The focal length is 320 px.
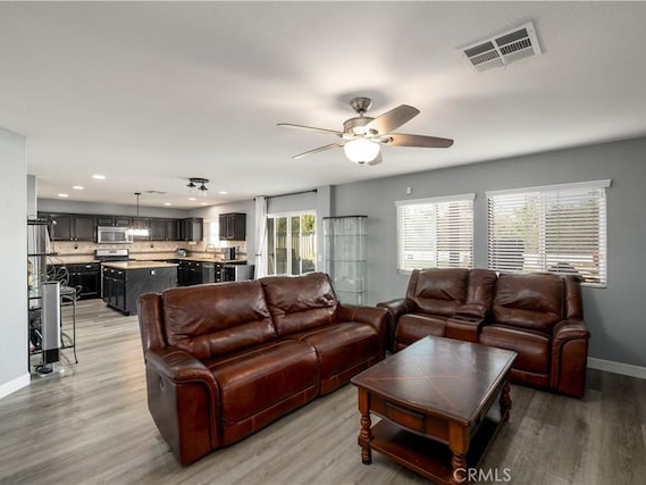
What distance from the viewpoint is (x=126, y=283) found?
628cm

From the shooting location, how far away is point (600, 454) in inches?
83.2

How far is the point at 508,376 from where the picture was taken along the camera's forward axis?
255 cm

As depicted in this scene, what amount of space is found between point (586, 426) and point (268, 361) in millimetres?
2511

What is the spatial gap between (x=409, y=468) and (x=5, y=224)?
404 cm

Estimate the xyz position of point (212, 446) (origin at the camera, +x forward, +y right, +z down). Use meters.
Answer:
(2.19, -0.74, 1.37)

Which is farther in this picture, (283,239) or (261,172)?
(283,239)

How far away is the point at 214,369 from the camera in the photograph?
2.35 m

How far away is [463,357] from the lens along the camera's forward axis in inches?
98.6

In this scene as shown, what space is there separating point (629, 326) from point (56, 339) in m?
6.26

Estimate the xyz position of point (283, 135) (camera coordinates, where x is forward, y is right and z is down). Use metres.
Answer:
(3.30, -0.40, -1.09)

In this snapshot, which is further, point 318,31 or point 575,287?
point 575,287

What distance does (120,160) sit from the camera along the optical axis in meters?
4.39

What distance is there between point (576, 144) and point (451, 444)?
11.7ft

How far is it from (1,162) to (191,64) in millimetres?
2511

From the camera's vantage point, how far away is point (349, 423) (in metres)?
2.57

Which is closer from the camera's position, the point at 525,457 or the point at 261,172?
the point at 525,457

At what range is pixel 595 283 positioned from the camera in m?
3.58

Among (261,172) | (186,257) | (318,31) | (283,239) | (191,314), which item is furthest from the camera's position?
(186,257)

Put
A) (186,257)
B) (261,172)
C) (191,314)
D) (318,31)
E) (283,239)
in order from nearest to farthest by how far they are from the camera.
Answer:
(318,31)
(191,314)
(261,172)
(283,239)
(186,257)

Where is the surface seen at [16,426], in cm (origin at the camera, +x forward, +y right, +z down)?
(260, -239, 144)

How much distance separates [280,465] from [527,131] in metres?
3.56

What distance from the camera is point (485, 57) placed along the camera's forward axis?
1837mm
